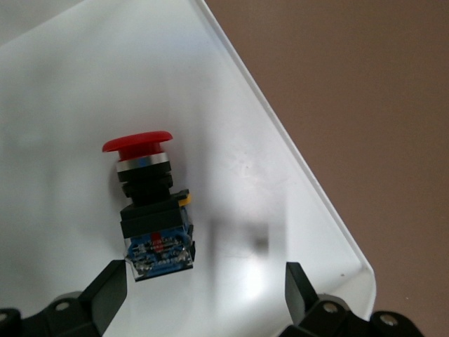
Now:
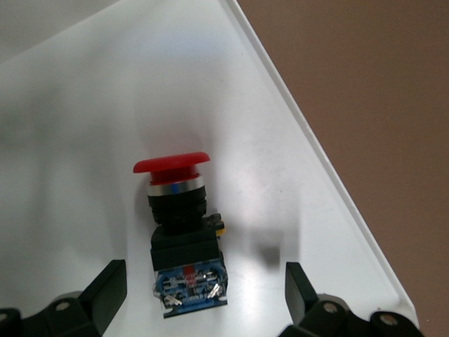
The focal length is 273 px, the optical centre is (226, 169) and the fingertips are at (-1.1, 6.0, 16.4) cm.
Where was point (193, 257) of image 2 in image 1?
[159, 225]
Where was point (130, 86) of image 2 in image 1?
[103, 74]
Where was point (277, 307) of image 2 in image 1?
[246, 275]
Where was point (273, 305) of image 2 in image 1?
[244, 273]
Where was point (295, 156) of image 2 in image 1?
[260, 135]
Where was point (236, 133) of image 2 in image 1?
[204, 116]
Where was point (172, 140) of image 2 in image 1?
[142, 123]
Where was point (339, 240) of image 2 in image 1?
[302, 211]
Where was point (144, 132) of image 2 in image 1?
[116, 116]
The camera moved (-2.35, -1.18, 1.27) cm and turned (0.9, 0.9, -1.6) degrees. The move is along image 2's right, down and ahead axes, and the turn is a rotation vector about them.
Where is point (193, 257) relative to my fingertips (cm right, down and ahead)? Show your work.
In image 1: (159, 225)
Lens distortion: small
Corrected for the turn = (159, 225) rotated by (-0.9, -0.9, 1.6) degrees = (153, 228)
Shift in x = 153 − 193 = -40 px
Pixels from centre = 153 − 226 = -73 px
Depth = (focal length × move right − pixels from centre × move ahead) ÷ shift = (273 × (-2.35) − (-73) × 1.27) ÷ (-40) = (-641.55 − (-92.71)) ÷ (-40) = -548.84 ÷ (-40) = 13.7 cm
Right of the camera = (x − centre x) × depth ÷ focal length = (193 − 226) × 13.7 ÷ 273 = -1.7 cm
Down from the camera = (y − centre y) × depth ÷ focal length = (257 − 169) × 13.7 ÷ 273 = 4.4 cm
Offset = (right, down, depth) − fingertips = (-1.7, 4.4, 13.7) − (-1.1, 6.0, 16.4) = (-0.6, -1.6, -2.7) cm
If I closed now, would that point be between the fingertips? no
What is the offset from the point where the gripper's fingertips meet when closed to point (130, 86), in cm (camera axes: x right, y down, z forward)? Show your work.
In image 1: (103, 74)
Lens distortion: small
Corrected for the turn = (103, 74) rotated by (-0.9, -0.9, 1.6) degrees = (101, 75)
Shift in x = 101 − 130 = -29 px
Pixels from centre = 101 − 226 = -125 px
Depth = (focal length × move right − pixels from centre × move ahead) ÷ shift = (273 × (-2.35) − (-125) × 1.27) ÷ (-29) = (-641.55 − (-158.75)) ÷ (-29) = -482.8 ÷ (-29) = 16.6 cm
Right of the camera = (x − centre x) × depth ÷ focal length = (130 − 226) × 16.6 ÷ 273 = -5.8 cm
Down from the camera = (y − centre y) × depth ÷ focal length = (86 − 169) × 16.6 ÷ 273 = -5.0 cm
Offset = (right, down, depth) − fingertips = (-5.8, -5.0, 16.6) − (-1.1, 6.0, 16.4) = (-4.7, -11.0, 0.2) cm
If I closed now, would that point be between the fingertips? no
